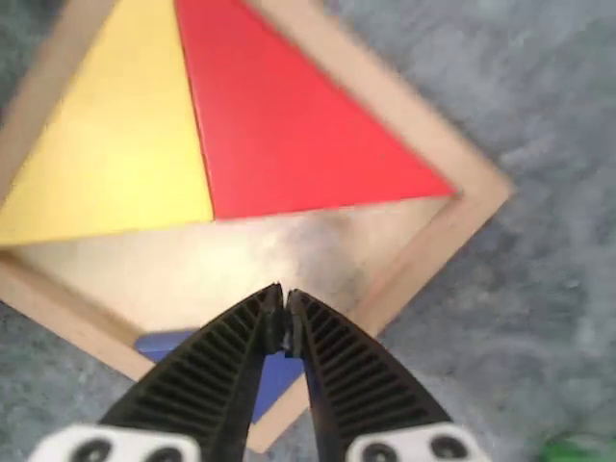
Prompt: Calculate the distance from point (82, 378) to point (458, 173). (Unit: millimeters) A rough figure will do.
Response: 142

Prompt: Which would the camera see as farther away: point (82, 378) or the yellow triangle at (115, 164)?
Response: point (82, 378)

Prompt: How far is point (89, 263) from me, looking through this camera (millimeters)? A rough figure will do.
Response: 136

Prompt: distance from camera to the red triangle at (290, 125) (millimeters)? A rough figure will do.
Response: 119

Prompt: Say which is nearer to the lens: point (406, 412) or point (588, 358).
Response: point (406, 412)

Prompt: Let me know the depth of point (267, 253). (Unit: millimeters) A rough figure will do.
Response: 137

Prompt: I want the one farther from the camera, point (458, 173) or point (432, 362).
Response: point (432, 362)

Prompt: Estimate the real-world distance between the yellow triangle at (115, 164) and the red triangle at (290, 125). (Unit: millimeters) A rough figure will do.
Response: 49

